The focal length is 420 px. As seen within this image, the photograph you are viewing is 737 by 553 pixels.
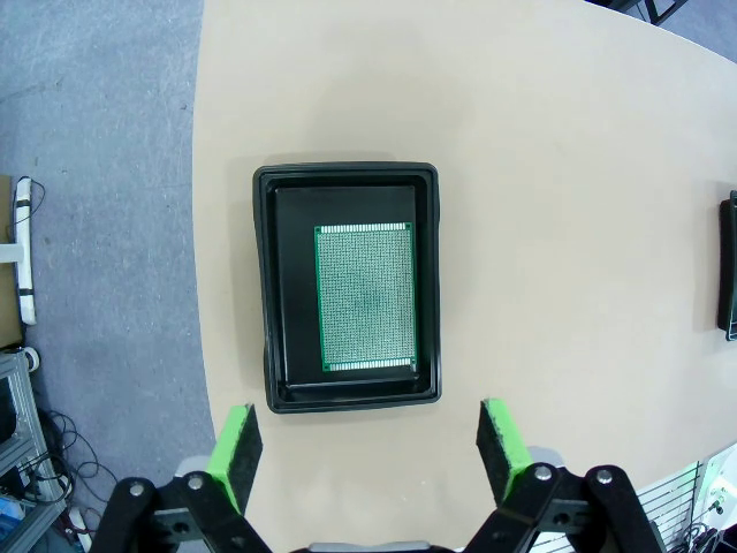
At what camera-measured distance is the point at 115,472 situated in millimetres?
1168

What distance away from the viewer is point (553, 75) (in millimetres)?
347

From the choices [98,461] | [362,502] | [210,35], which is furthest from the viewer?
[98,461]

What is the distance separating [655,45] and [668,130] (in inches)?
4.51

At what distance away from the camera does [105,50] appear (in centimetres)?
102.9

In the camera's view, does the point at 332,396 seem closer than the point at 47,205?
Yes

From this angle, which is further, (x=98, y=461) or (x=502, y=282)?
(x=98, y=461)

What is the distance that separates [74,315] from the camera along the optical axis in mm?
1105

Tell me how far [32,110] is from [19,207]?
0.354 m

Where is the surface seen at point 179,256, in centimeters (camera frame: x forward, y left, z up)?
(113.7, 56.2, 7.6)

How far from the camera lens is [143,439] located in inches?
46.19

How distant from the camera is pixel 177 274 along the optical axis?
44.98 inches

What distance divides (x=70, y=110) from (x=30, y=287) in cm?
60.4

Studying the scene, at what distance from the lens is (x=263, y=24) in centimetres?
30.8

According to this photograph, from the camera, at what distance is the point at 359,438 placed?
35.1cm

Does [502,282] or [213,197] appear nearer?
[213,197]

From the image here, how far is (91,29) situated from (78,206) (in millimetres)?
642

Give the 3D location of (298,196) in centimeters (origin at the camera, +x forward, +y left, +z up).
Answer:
(32.4, 5.7, 6.8)

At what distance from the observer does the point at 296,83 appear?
1.042 ft

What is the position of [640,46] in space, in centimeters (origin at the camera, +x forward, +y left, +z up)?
(35.8, -32.1, 27.8)

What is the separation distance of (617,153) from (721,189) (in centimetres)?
20.4

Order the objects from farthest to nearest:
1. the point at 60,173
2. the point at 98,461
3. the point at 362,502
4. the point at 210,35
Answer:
the point at 98,461, the point at 60,173, the point at 362,502, the point at 210,35

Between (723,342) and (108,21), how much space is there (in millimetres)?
1791
